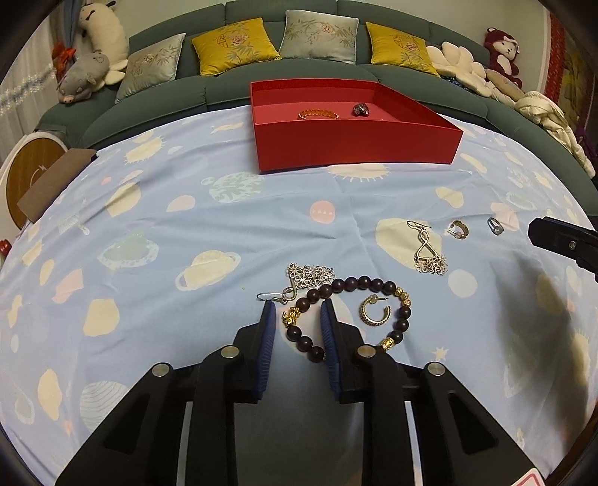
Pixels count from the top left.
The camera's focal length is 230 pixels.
Nearer to camera: the surface at [120, 344], or the surface at [327, 68]?

The surface at [120, 344]

So how far is the surface at [120, 344] from the surface at [450, 173]?

Approx. 0.344 m

Which is nearer in depth, the surface at [104, 293] or the surface at [482, 242]?

The surface at [104, 293]

Compare the depth of the surface at [450, 173] and the surface at [206, 210]. Which is farther?

The surface at [450, 173]

the depth at the surface at [449, 335]?

Approx. 0.112 m

